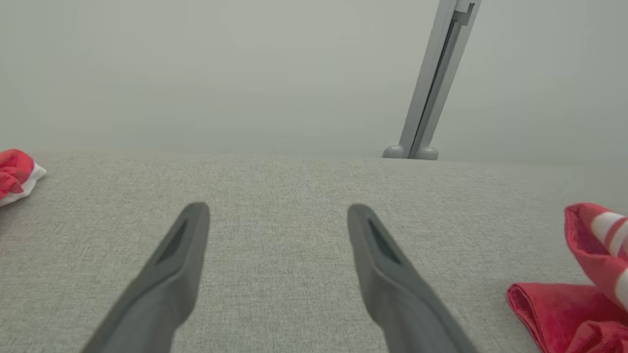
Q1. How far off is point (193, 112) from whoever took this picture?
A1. 0.659 metres.

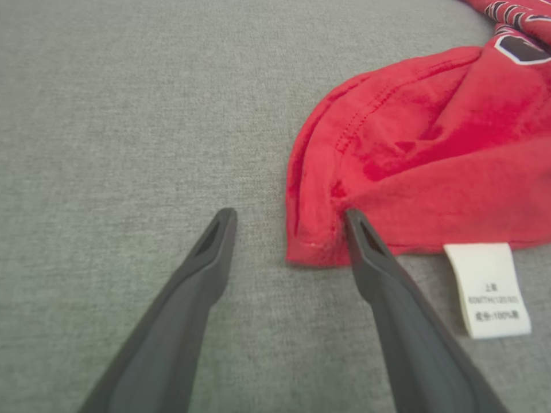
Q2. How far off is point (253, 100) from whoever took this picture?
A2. 0.147 metres.

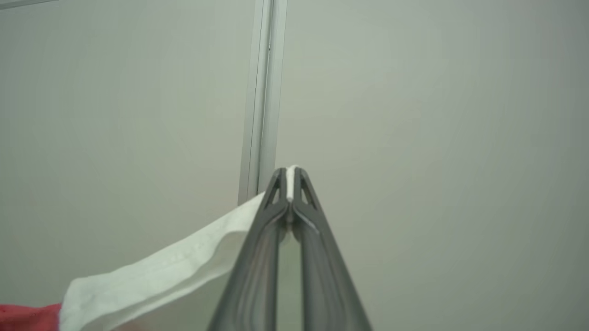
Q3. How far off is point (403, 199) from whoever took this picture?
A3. 0.413 metres.

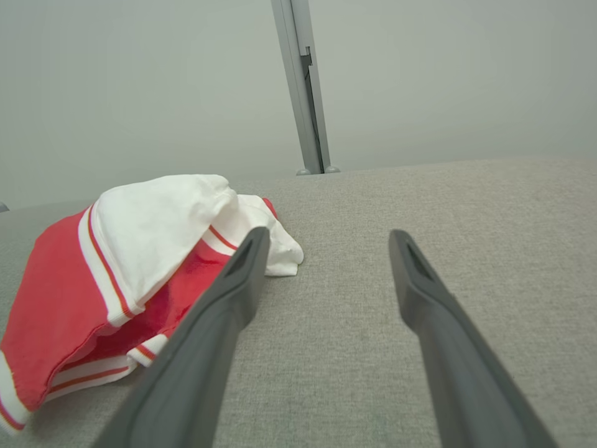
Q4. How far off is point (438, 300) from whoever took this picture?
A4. 0.074 metres.

